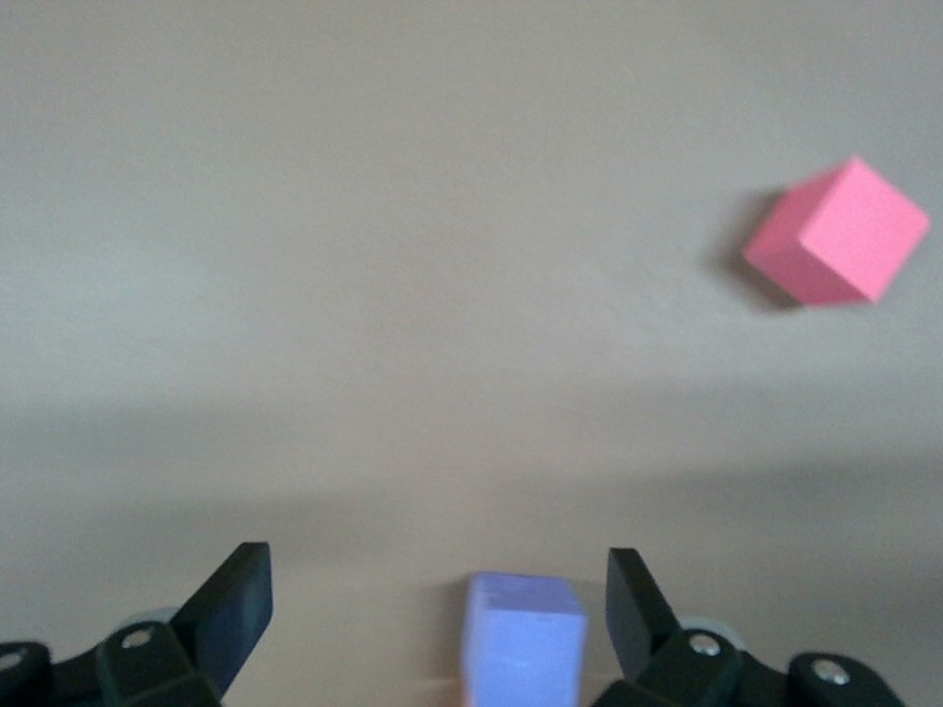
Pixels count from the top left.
Could you estimate how far the purple block at (525,622) is from the camera (centimetres)? Answer in a sentence.
Answer:
The camera sees the purple block at (525,622) at a depth of 30.9 cm.
Set the gripper width for the pink block at (840,234): how wide is it (centimetres)? Answer in a sentence.
Answer:
A gripper closing on the pink block at (840,234) needs an opening of about 8.6 cm.
Estimate the camera's range to the pink block at (840,234). I need it in centimetres. Answer in a sentence.
Answer:
Seen from the camera, the pink block at (840,234) lies at a depth of 32.5 cm.
